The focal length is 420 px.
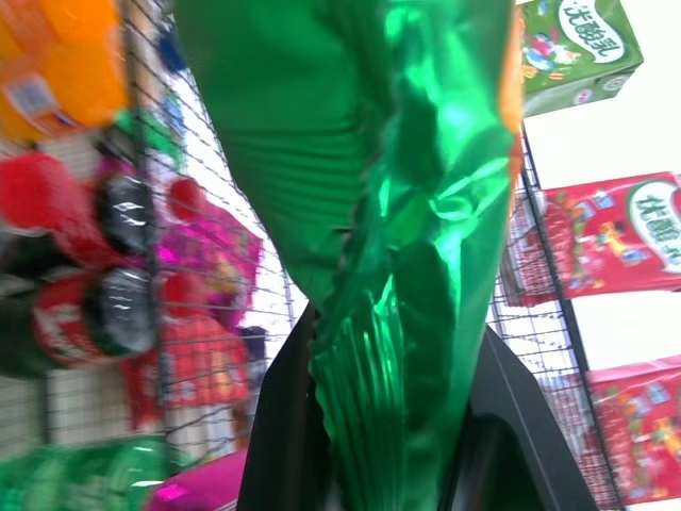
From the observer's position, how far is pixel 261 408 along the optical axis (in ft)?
0.216

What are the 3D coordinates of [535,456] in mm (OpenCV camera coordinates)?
(28, 28, 58)

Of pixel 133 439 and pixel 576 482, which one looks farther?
pixel 133 439

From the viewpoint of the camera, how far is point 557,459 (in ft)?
0.191

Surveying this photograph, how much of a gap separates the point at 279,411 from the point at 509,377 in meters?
0.036

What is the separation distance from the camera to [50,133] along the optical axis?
1.005ft

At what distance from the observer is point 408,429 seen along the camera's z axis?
61 mm

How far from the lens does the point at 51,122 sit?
0.298m

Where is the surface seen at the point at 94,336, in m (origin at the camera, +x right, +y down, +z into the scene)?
(-0.147, 0.049, 0.252)

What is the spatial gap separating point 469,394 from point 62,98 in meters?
0.333

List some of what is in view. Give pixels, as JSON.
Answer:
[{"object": "green foil", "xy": [395, 235]}]

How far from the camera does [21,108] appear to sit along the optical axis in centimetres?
28.4

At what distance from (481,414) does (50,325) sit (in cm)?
27.0

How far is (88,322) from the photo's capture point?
0.250 m

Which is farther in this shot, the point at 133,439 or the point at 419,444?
the point at 133,439

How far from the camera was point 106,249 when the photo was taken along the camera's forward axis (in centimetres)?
27.7
